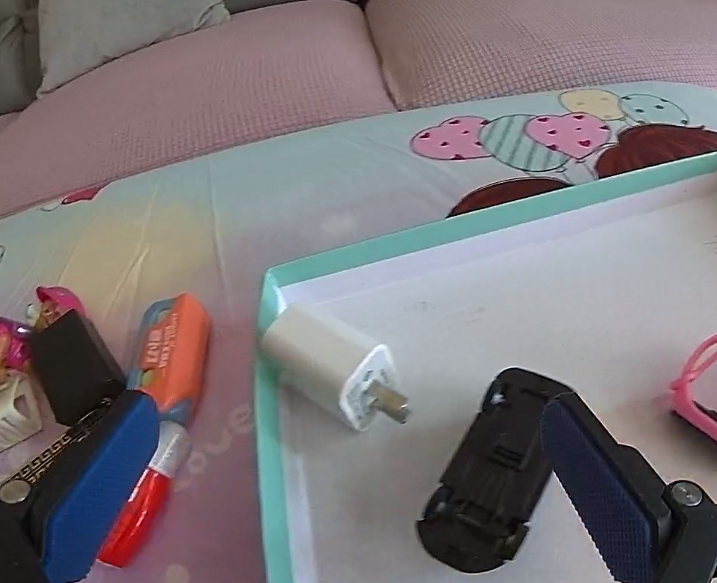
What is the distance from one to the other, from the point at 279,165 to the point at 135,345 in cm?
17.0

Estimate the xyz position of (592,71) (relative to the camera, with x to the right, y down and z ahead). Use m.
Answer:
(0.238, -0.217, 0.383)

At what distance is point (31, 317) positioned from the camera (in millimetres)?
227

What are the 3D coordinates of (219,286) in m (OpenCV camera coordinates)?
(-0.080, -0.002, 0.258)

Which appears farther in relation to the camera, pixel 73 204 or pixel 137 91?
pixel 137 91

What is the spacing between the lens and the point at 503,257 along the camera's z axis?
22.5 cm

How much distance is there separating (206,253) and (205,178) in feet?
0.300

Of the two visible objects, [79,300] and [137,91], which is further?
[137,91]

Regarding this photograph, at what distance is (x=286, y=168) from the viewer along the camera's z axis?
0.324 m

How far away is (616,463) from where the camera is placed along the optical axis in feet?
0.250

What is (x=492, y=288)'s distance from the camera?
216 mm

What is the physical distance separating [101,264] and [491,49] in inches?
16.52

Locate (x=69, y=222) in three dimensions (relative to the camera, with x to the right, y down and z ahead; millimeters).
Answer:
(-251, -56, 341)

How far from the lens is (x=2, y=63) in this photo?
0.764 meters

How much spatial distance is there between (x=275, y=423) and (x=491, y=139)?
235 millimetres

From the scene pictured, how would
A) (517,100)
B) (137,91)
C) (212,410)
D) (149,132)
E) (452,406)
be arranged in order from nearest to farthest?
(452,406) < (212,410) < (517,100) < (149,132) < (137,91)

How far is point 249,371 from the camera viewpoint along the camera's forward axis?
0.719ft

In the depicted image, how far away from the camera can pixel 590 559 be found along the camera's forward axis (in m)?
0.133

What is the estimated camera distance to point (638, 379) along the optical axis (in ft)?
0.557

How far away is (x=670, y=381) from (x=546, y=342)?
0.062 m

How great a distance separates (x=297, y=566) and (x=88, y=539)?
102mm

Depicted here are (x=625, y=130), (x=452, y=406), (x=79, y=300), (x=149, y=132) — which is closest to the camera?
(x=452, y=406)
